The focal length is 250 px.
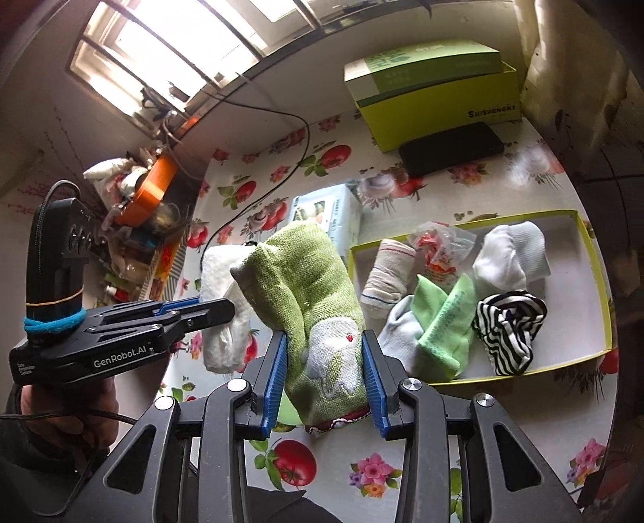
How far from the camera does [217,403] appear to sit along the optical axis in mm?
68

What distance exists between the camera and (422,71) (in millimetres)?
234

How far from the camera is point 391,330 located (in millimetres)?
208

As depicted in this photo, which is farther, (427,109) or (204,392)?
(204,392)

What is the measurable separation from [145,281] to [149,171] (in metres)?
0.374

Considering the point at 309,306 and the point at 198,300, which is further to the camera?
the point at 198,300

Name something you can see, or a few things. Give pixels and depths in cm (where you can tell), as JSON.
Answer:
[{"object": "black-and-white striped sock", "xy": [509, 329], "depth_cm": 15.4}, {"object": "white sock", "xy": [509, 258], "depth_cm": 17.8}, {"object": "plastic packet", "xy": [439, 250], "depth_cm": 22.5}, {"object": "striped white roll", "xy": [384, 277], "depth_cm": 24.1}, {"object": "folded green cloth", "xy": [305, 281], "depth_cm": 12.6}, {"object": "tray", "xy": [595, 265]}]

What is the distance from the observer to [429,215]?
0.290 m

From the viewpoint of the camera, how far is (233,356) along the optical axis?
18.3 centimetres

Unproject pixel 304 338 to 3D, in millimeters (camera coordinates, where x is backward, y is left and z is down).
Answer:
(-120, 9, 32)

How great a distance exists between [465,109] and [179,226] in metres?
0.811

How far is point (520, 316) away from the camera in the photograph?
0.164 metres

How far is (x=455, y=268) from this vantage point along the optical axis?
22.4 cm

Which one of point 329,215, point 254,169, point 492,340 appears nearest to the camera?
point 492,340

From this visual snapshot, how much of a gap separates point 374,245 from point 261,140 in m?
0.495

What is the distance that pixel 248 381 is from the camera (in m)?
0.082

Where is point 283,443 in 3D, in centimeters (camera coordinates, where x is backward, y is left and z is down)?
(-26.5, 5.0, 22.2)

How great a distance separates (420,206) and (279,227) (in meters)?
0.246
